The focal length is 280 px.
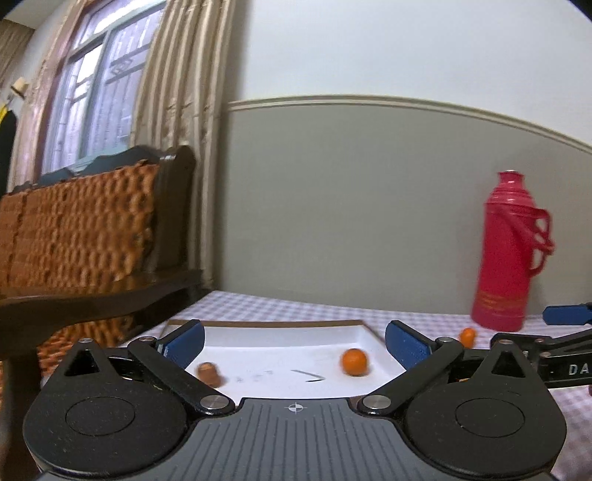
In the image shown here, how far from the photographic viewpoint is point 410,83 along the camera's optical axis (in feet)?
2.012

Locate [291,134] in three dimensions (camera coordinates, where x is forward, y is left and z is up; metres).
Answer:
(0.691, 0.013, 0.323)

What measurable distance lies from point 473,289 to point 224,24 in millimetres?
1078

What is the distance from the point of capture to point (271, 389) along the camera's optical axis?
0.314 metres

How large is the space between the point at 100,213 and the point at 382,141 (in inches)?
30.91

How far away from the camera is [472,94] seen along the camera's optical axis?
571 mm

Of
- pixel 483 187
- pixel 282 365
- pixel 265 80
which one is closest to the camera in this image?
pixel 282 365

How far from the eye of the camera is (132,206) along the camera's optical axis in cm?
60.3

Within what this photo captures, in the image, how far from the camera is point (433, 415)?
0.051m

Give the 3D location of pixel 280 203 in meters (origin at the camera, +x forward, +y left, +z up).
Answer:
(0.718, 0.041, 0.135)

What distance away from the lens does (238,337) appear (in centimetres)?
41.4

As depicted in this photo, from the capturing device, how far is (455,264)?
63.0 centimetres

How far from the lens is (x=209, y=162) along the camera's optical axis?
69.7 centimetres

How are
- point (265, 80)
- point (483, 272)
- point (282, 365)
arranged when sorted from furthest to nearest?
1. point (265, 80)
2. point (483, 272)
3. point (282, 365)

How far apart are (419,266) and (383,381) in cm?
39.5

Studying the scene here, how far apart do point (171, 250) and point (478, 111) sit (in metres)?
0.907

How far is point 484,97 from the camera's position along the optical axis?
1.842 ft

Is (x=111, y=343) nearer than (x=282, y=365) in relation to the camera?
No

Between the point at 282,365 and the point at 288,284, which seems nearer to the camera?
the point at 282,365

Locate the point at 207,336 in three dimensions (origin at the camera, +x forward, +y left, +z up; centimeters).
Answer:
(40.5, 13.8, -12.6)

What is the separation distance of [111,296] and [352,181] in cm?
59.1

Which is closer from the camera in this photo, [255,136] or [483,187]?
[483,187]

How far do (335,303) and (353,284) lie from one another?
2.71 inches
